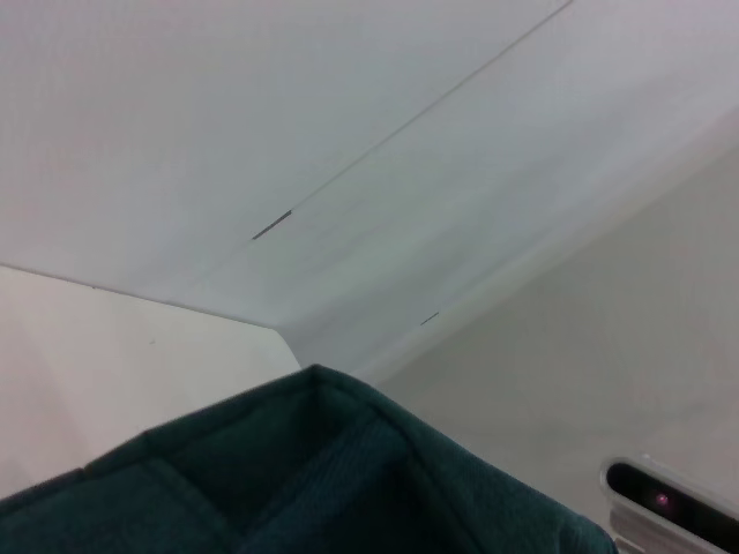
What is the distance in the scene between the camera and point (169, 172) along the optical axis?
1.563 feet

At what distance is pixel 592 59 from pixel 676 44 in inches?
6.29

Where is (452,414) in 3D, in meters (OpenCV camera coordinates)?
(0.209, 0.314, 1.639)

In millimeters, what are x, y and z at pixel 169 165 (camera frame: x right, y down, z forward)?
(-128, -76, 469)

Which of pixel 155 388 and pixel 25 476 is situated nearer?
pixel 25 476

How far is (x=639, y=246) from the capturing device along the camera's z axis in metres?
1.597

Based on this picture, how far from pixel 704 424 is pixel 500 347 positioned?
1.486ft

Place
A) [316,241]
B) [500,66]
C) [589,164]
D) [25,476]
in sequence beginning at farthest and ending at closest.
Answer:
[589,164], [316,241], [500,66], [25,476]

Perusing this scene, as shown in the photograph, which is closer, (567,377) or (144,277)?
(144,277)

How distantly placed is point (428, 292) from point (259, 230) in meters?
0.587

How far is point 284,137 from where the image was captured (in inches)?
20.29

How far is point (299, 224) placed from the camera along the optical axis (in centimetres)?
65.7

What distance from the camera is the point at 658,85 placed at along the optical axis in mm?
884

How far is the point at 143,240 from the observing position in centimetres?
53.4

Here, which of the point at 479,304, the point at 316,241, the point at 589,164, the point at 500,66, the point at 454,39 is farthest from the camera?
the point at 479,304

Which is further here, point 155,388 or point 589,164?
point 589,164

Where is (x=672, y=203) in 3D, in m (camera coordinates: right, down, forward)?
(0.696, -0.173, 1.592)

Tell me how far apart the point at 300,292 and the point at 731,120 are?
0.931 meters

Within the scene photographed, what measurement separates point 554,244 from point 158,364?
3.237 ft

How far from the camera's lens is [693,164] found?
146.9 centimetres

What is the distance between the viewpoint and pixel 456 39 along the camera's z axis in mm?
529

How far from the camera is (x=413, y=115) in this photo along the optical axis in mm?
596

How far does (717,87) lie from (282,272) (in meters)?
0.731
